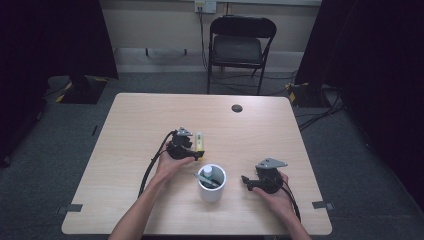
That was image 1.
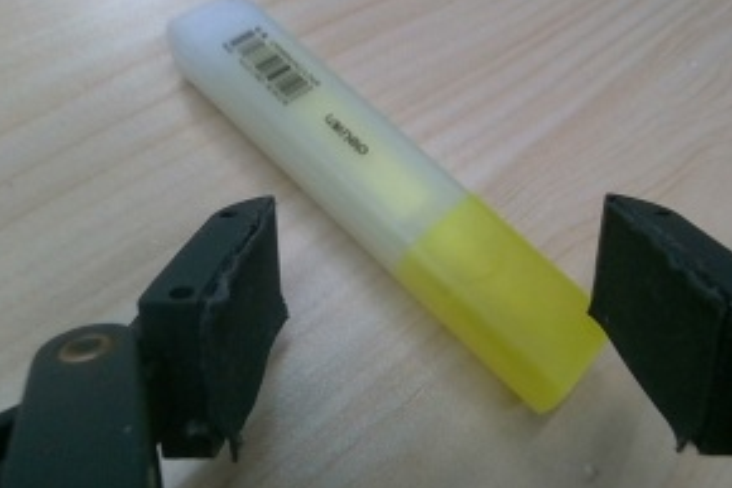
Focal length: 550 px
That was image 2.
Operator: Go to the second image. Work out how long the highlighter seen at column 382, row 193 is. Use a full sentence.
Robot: Taking its longest dimension, the highlighter seen at column 382, row 193 measures about 0.117 m.
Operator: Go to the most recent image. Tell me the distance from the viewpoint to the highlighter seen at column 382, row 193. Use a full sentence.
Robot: The camera sees the highlighter seen at column 382, row 193 at a depth of 0.114 m.
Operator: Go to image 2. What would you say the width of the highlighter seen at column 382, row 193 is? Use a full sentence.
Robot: The highlighter seen at column 382, row 193 measures 0.023 m across.
